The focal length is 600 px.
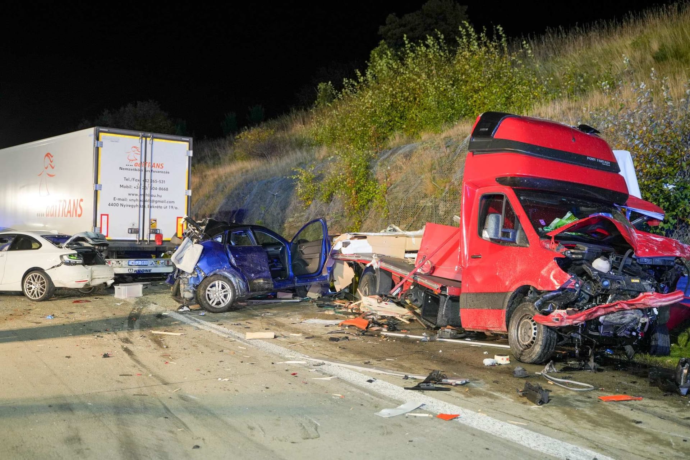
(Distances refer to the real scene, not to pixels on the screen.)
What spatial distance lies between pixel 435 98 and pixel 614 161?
44.1ft

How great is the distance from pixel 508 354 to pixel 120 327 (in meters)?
5.84

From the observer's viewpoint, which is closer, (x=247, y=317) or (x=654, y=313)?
(x=654, y=313)

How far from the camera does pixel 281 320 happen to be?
10.5m

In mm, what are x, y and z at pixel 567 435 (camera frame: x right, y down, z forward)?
(1763, 1624, 4762)

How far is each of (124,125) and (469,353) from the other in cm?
4143

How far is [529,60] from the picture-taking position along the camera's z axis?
23516 mm

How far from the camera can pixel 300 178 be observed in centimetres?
2384

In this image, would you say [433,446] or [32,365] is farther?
[32,365]

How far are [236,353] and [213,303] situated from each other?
337 centimetres

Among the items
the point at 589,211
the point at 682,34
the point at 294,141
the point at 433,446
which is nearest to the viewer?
the point at 433,446

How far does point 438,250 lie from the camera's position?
30.1 feet

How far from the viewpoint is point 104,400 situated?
5547 mm

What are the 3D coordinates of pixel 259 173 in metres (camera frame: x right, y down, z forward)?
(-4.39, -2.90, 30.84)

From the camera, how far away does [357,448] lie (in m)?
4.42

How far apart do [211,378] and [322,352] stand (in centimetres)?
184

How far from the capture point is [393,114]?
2312cm

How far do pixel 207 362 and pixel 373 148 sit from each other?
1690 centimetres

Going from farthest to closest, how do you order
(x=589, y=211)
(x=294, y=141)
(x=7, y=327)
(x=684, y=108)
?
(x=294, y=141)
(x=684, y=108)
(x=7, y=327)
(x=589, y=211)

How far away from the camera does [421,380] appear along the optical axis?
6.44m

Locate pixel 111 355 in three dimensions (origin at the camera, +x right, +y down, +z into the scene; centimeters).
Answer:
(-289, 156, 744)

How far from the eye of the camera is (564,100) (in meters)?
18.0

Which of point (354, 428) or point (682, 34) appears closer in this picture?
point (354, 428)
